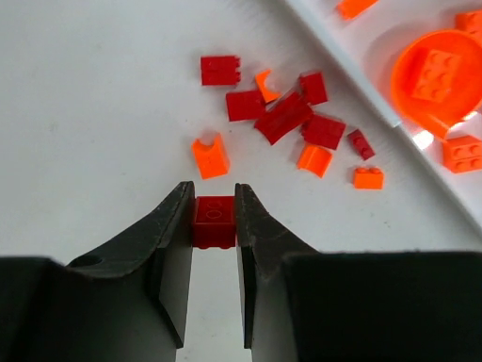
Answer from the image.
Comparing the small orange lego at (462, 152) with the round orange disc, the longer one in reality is the round orange disc.
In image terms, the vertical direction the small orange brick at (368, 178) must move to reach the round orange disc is up.
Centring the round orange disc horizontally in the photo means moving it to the left.
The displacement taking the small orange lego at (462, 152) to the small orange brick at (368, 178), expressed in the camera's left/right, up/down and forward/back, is 4.3cm left, 1.6cm down and 2.1cm forward.
